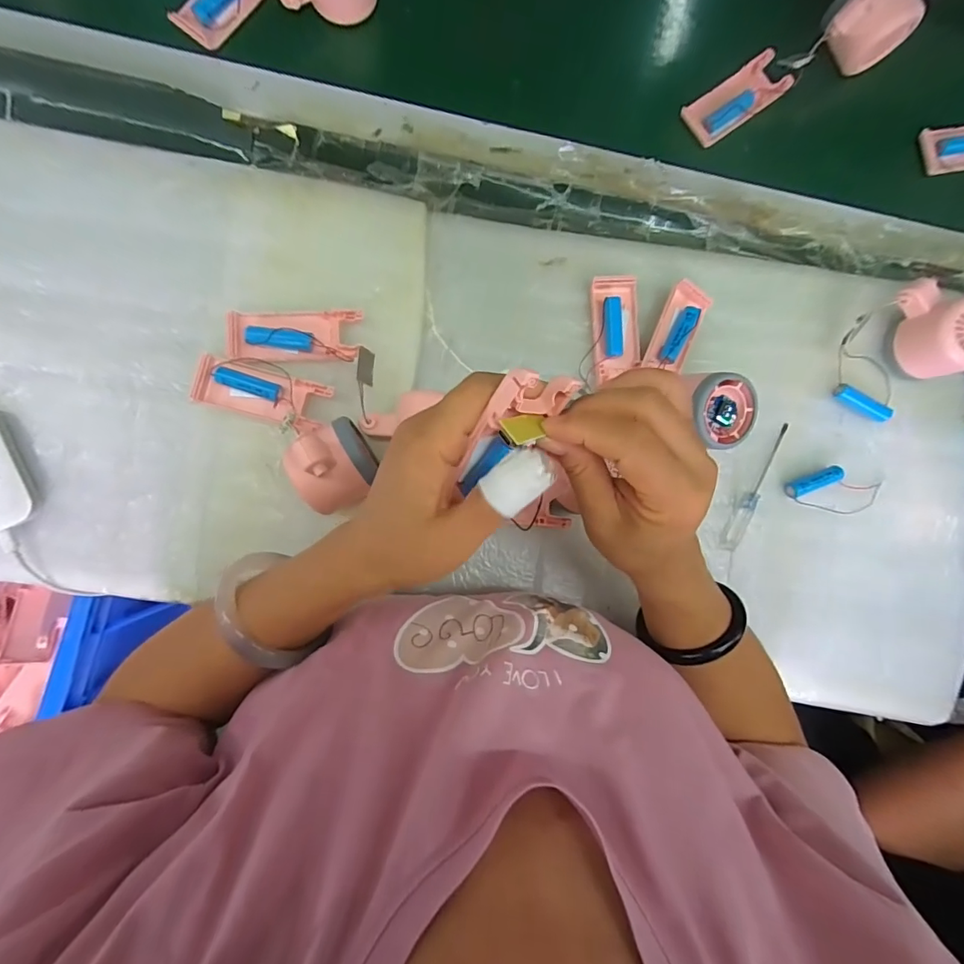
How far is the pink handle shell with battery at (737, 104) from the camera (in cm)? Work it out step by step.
Opposite edges: (697, 141), (792, 74)
Physical size ≈ 10.4 cm
Size in pixels = √((792 - 697)² + (141 - 74)²) = 116 px
Focal length ≈ 470 px
Depth = focal length × physical size / size in pixels = 470 × 10.4 / 116 = 42.1 cm
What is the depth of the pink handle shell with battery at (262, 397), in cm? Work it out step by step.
Opposite edges: (200, 359), (331, 397)
Physical size ≈ 10.8 cm
Size in pixels = √((331 - 200)² + (397 - 359)²) = 136 px
Depth = focal length × physical size / size in pixels = 470 × 10.8 / 136 = 37.3 cm
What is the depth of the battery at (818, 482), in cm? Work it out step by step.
Opposite edges: (785, 492), (844, 470)
Physical size ≈ 5.4 cm
Size in pixels = √((844 - 785)² + (492 - 470)²) = 63 px
Depth = focal length × physical size / size in pixels = 470 × 5.4 / 63 = 40.3 cm
